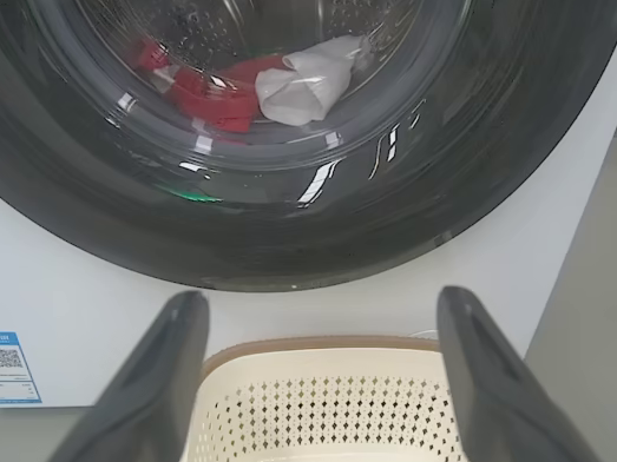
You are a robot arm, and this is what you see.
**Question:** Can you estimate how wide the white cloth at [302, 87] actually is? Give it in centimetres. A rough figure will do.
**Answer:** 6

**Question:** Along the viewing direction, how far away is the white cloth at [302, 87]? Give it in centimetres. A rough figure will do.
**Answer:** 52

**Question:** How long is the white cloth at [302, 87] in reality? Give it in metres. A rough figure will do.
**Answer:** 0.09

